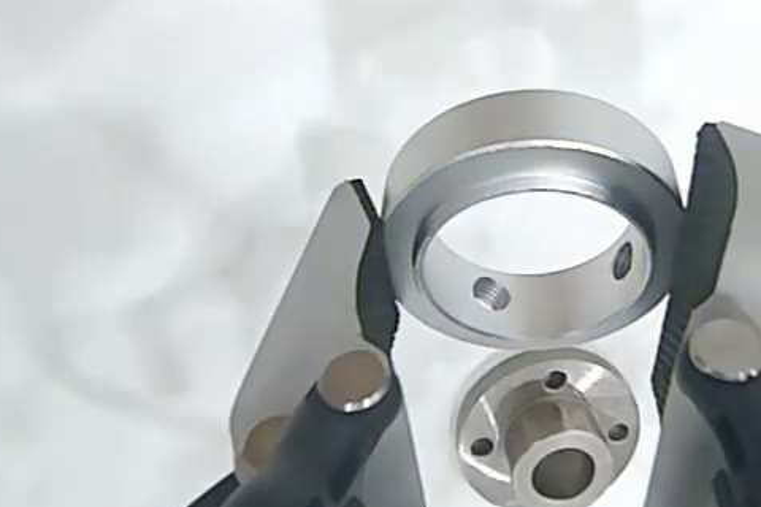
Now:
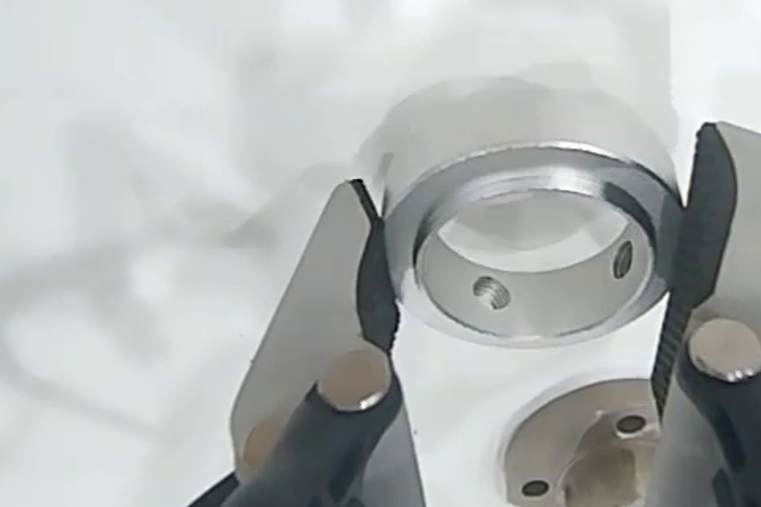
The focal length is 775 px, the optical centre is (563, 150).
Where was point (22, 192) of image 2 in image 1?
[106, 185]
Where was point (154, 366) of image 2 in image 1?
[182, 338]
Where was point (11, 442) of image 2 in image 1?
[54, 416]
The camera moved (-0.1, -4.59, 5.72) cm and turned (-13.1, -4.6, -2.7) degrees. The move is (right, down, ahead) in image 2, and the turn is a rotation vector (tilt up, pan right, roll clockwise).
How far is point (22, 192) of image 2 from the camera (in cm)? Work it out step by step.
Match in image 1: (106, 185)
Lens distortion: small
With the camera's turn undone = (106, 185) rotated by (13.1, 4.6, 2.7) degrees = (182, -11)
Disparity in y = -11 - 192 = -203 px
Pixels from centre = -11 - 150 = -161 px
Depth = (focal length * move down - pixels from centre * move ahead) / disparity = (775 * (-4.59) - (-161) * 5.72) / (-203) = (-3557.25 - (-920.92)) / (-203) = -2636.33 / (-203) = 13.0 cm
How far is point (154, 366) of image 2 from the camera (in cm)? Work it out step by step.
Match in image 1: (182, 338)
Lens distortion: small
With the camera's turn undone = (182, 338) rotated by (13.1, 4.6, 2.7) degrees = (261, 138)
Disparity in y = 138 - 366 = -228 px
Pixels from centre = 138 - 150 = -12 px
Depth = (focal length * move down - pixels from centre * move ahead) / disparity = (775 * (-4.59) - (-12) * 5.72) / (-228) = (-3557.25 - (-68.64)) / (-228) = -3488.61 / (-228) = 15.3 cm
